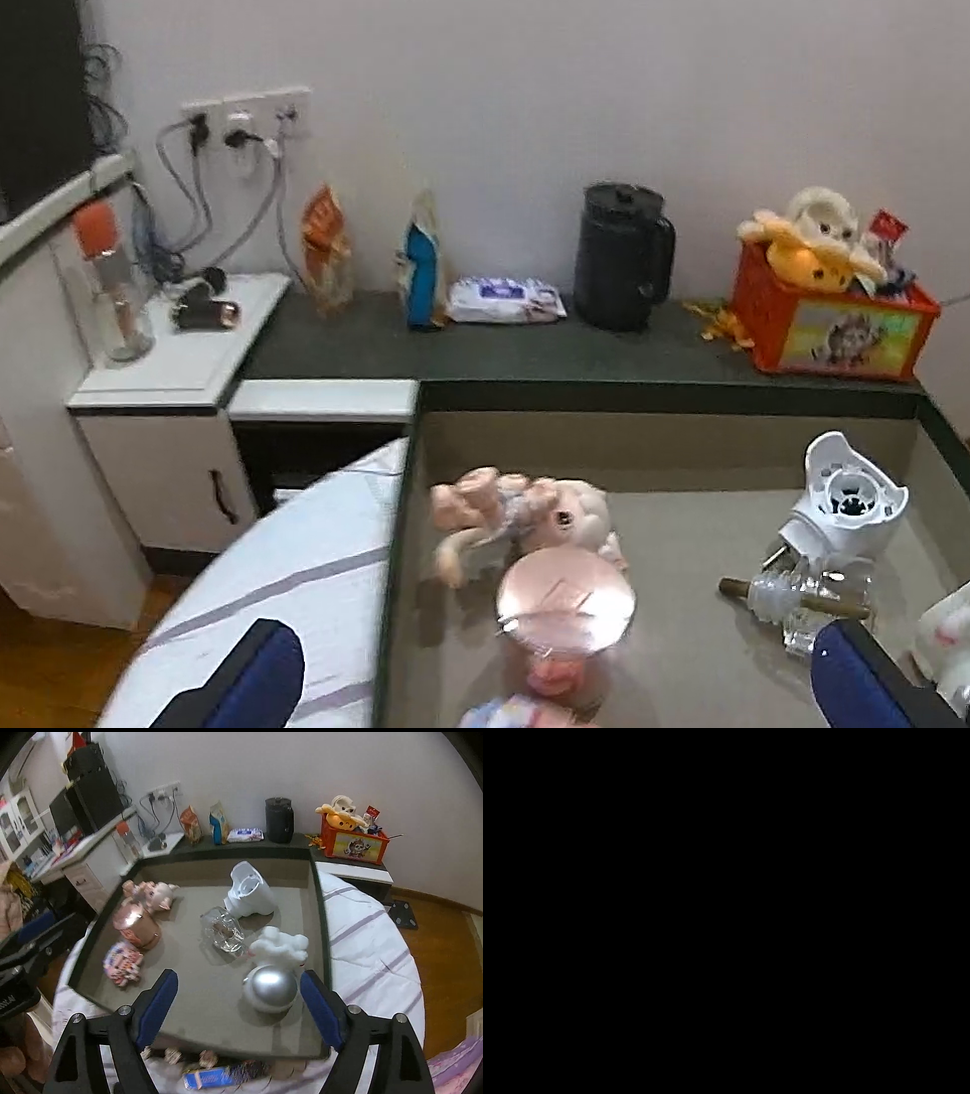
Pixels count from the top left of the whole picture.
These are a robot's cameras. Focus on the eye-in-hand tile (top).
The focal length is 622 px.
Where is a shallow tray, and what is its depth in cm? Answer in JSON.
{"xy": [718, 724], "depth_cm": 21.8}
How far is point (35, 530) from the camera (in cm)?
73.4
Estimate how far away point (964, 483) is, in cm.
27.0
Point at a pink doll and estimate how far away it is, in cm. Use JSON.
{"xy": [527, 520], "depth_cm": 23.5}
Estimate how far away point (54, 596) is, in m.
0.856
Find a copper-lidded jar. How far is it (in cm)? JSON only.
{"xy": [565, 615], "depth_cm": 19.7}
